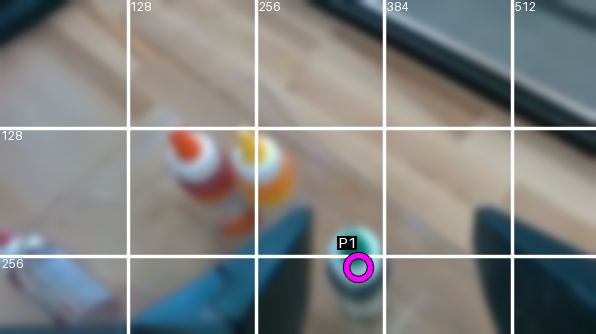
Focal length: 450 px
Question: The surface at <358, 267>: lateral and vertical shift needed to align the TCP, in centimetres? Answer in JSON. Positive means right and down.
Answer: {"right_cm": -1.2, "down_cm": 7.7}

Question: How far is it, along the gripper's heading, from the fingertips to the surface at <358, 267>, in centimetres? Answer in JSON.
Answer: {"answer_cm": 9.9}

